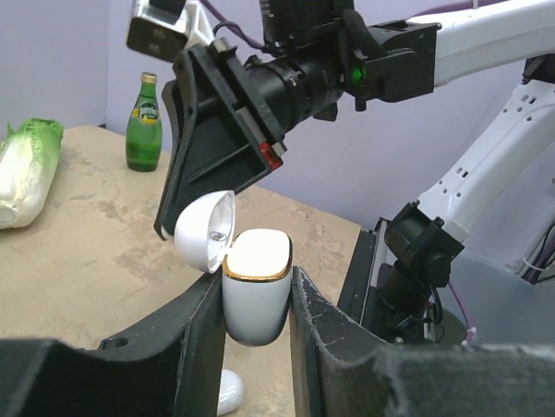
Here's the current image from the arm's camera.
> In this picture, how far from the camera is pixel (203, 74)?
9.5in
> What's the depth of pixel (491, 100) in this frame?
25.3in
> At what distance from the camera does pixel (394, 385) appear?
1.2in
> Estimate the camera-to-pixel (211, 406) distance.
3.9in
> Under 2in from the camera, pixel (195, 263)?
no
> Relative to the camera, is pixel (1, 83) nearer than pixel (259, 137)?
no
